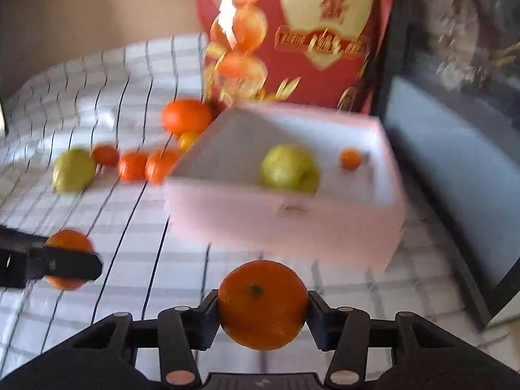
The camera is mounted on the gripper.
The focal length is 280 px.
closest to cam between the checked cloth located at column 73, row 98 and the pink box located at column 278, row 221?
pink box
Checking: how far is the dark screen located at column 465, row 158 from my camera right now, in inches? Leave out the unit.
7.9
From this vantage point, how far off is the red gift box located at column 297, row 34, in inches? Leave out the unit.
11.1
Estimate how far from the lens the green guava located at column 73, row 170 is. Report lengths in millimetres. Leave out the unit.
285
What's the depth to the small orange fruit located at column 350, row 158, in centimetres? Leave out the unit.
33.4
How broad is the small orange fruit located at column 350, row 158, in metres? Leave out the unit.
0.030
